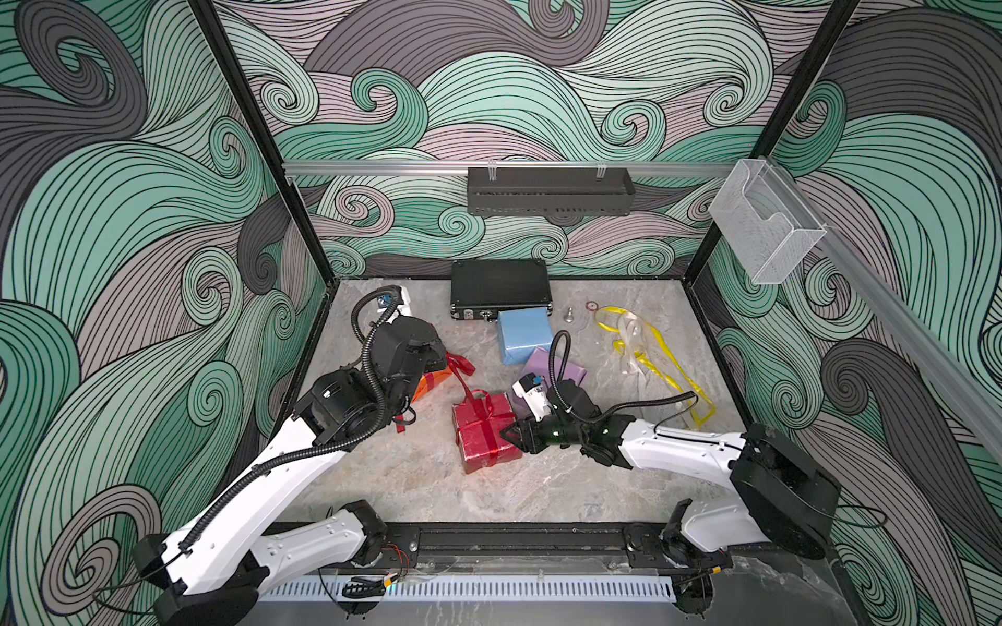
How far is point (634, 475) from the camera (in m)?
0.843
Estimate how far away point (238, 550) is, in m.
0.394
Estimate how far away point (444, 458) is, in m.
0.867
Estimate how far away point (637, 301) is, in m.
1.181
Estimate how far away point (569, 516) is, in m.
0.789
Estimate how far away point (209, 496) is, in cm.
75.2
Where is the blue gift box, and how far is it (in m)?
(524, 331), 1.009 m
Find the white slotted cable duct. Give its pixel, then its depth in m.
(601, 588), 0.708 m
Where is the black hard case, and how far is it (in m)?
(483, 288), 1.143 m
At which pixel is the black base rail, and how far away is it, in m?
(425, 538), 0.778 m
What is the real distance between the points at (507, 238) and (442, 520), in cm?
77.2
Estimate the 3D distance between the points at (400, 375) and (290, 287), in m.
0.756
